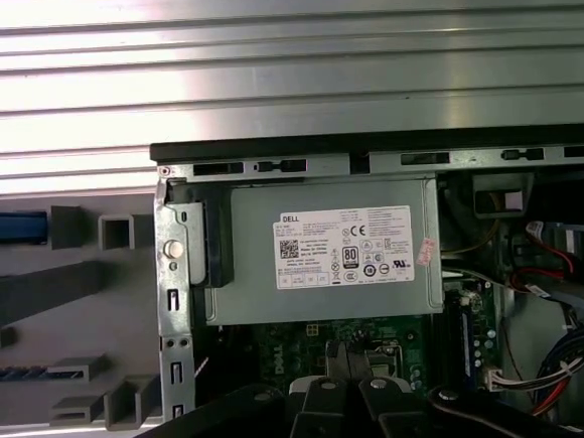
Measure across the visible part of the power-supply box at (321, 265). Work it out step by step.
Real span: about 7.5 cm
Edge pixels: (318, 183), (324, 318)
Apparent span = sqrt((324 - 318)^2 + (318 - 183)^2) = 135 px
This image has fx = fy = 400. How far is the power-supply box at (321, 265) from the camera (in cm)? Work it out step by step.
Depth = focal length * real span / apparent span = 400 * 7.5 / 135 = 22.2 cm
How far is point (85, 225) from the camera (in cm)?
37.2
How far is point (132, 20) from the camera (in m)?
0.383
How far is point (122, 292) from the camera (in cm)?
37.0
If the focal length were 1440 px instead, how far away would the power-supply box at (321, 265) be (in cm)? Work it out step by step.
Depth = focal length * real span / apparent span = 1440 * 7.5 / 135 = 80.0 cm
